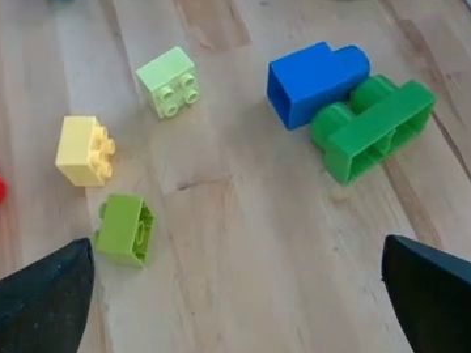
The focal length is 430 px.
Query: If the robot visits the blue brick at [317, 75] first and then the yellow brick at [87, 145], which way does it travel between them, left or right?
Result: Left.
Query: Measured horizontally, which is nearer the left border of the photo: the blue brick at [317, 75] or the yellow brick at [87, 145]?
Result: The yellow brick.
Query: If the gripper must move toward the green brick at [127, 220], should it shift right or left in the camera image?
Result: Left.
